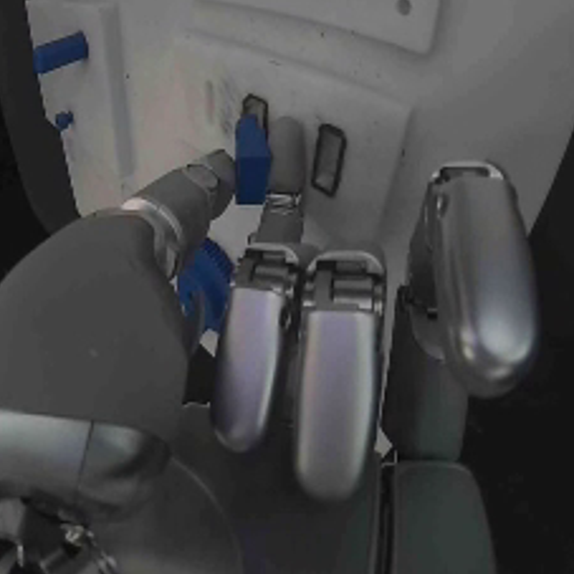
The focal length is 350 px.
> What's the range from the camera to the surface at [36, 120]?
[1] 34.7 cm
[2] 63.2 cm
1
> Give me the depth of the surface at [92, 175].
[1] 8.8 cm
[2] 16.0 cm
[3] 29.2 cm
3
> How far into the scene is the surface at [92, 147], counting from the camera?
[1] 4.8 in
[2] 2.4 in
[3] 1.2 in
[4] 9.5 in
4
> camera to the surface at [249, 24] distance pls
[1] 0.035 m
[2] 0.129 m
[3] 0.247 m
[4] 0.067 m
2
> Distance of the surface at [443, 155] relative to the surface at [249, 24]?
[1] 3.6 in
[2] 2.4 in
1
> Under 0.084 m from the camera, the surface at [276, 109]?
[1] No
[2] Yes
1
